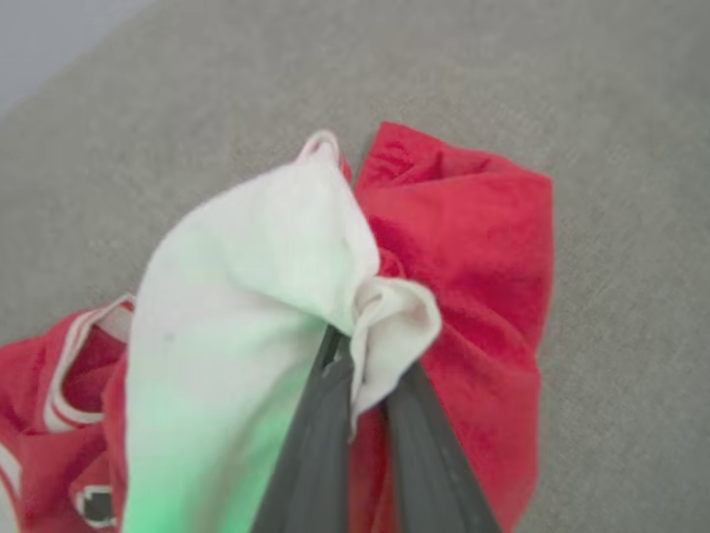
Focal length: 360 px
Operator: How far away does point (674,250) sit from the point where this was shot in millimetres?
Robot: 192
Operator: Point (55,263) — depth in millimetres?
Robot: 179
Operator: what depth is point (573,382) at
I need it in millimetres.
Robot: 173
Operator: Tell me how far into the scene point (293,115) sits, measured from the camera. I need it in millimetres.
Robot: 199
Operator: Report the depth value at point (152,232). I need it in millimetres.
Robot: 182
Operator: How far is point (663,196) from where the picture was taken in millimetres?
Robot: 198
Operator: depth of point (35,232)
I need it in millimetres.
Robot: 184
